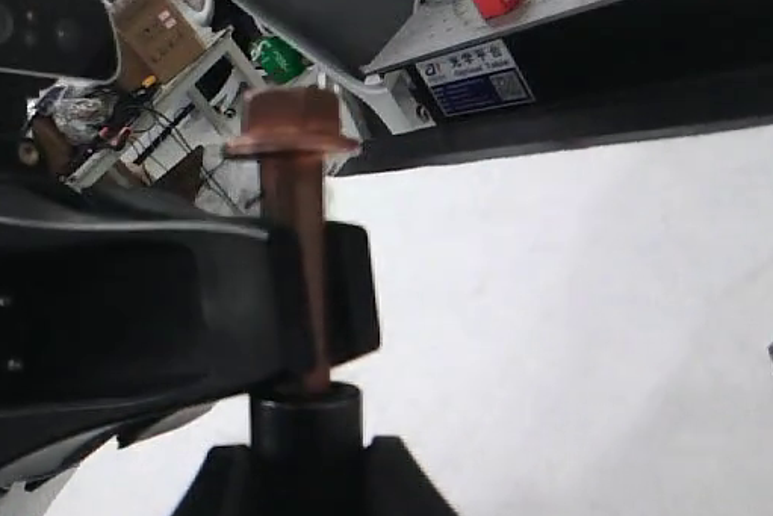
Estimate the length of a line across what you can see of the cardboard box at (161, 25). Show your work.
Actual size ≈ 22.6 cm
Edges: (132, 49), (179, 11)
Size in pixels = √((179 - 132)² + (49 - 11)²) = 60 px
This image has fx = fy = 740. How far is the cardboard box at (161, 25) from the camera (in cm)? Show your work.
Depth = focal length · actual size / size in pixels = 740 · 22.6 / 60 = 278.7 cm
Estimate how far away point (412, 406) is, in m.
0.464
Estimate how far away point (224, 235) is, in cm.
11.3
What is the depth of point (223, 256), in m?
0.113
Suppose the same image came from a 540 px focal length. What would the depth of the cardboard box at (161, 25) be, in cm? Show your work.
Depth = focal length · actual size / size in pixels = 540 · 22.6 / 60 = 203.4 cm
